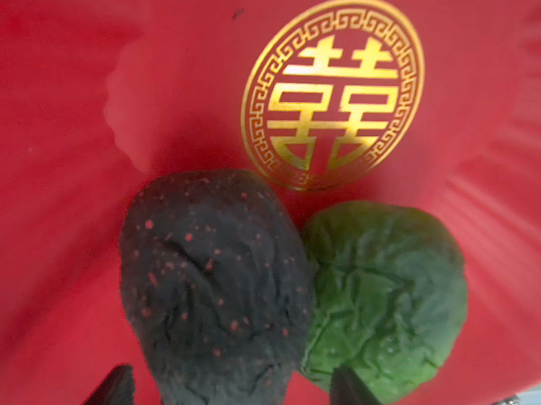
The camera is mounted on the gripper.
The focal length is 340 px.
If x-coordinates increased from the right edge toward the left edge, would the dark avocado at column 218, row 308 have a lower x-coordinate than the gold emblem at column 331, row 92?
no
If you listed the objects in the order a Hebrew reader scans a line, which comes last, the dark avocado at column 218, row 308 or the bumpy green fruit at column 386, row 298?
the dark avocado
To centre the bumpy green fruit at column 386, row 298 in the shot, which way should the camera pan, left or right?
right
